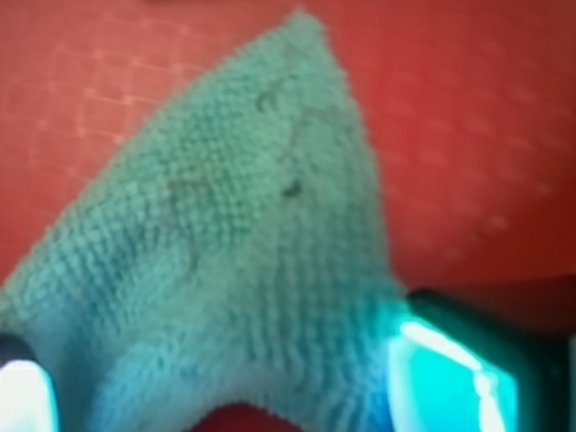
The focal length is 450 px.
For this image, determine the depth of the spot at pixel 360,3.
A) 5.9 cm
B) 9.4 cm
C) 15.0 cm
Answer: B) 9.4 cm
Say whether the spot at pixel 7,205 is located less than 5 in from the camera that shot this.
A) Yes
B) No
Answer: A) Yes
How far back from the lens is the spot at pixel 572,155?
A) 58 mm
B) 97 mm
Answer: B) 97 mm
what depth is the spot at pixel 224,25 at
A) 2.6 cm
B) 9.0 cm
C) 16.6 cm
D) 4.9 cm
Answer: B) 9.0 cm
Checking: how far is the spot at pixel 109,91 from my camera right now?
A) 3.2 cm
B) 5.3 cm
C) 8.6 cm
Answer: C) 8.6 cm
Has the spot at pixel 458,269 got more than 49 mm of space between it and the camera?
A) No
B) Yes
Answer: B) Yes
